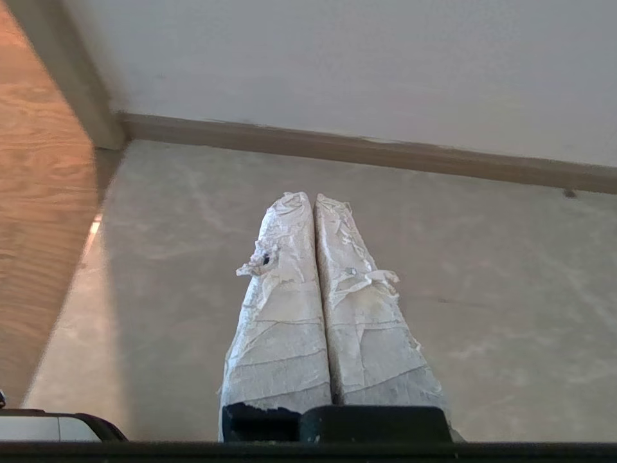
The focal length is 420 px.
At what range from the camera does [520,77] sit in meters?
0.686

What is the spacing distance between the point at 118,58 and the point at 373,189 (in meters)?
0.542

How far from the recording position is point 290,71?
0.718 m

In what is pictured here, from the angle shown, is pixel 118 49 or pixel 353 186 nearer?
pixel 118 49

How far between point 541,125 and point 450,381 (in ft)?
1.562

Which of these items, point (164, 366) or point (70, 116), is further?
point (70, 116)

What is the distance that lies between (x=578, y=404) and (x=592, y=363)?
7.9 cm

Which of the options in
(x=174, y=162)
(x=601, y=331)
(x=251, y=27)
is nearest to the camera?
(x=251, y=27)

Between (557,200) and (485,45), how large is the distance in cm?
39.8

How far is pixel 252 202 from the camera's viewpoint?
0.833 meters

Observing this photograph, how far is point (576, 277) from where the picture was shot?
0.803 meters

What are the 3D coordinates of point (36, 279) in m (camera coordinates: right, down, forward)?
(-0.510, 0.090, 0.737)

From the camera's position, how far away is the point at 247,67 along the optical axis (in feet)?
2.352

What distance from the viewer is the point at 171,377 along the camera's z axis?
0.669m

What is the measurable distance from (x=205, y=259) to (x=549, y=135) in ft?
2.200

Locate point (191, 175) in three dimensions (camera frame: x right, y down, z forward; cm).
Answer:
(-24.6, -11.6, 85.7)

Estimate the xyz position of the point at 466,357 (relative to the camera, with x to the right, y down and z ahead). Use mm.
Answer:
(264, 212, 718)

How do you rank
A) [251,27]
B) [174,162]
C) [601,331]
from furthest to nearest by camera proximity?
[174,162], [601,331], [251,27]

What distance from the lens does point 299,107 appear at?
2.591ft

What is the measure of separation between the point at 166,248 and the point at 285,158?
1.023ft

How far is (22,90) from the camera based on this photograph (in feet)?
3.138

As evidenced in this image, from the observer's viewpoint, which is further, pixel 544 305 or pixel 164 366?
pixel 544 305

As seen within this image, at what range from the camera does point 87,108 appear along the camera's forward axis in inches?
30.24
